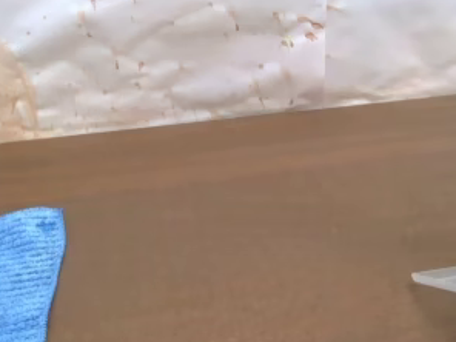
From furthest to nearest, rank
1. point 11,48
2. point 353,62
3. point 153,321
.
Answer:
point 353,62 > point 11,48 > point 153,321

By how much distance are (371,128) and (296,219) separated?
0.710 ft

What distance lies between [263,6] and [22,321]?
429 millimetres

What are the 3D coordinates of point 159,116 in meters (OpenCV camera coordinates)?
(-0.085, -0.068, 0.617)

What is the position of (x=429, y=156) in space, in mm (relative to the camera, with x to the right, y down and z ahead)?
(211, -16, 530)

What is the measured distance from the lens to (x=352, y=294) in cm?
35.4

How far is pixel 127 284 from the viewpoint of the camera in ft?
1.206

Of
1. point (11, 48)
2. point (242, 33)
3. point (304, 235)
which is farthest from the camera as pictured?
point (242, 33)

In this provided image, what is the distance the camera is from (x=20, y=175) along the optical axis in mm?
517

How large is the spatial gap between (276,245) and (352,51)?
0.332 meters

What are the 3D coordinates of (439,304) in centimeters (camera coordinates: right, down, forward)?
(14.4, 9.0, 34.3)

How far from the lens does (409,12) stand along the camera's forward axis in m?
0.626

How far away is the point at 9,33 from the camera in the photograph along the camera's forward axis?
542 mm

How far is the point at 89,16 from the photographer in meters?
0.552

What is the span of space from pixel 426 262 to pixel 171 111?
0.352m

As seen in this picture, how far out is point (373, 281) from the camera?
1.198 feet

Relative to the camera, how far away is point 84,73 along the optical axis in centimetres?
57.7

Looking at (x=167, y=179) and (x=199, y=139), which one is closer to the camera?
(x=167, y=179)

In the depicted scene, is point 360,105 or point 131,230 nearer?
point 131,230

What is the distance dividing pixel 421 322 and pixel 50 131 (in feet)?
1.499

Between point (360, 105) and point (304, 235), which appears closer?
point (304, 235)

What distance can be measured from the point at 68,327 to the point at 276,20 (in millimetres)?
422

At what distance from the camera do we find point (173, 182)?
497mm
